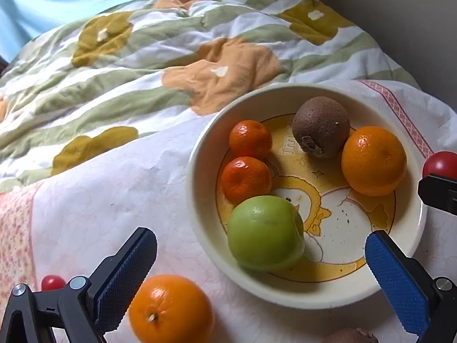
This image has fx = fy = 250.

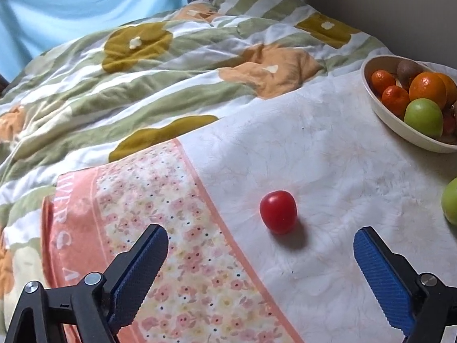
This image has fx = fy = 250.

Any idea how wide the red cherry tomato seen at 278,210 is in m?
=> 0.030
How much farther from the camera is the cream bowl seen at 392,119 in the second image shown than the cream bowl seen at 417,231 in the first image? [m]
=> 0.092
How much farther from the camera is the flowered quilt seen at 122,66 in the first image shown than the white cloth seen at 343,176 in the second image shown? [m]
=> 0.335
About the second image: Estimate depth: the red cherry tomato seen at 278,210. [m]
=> 0.190
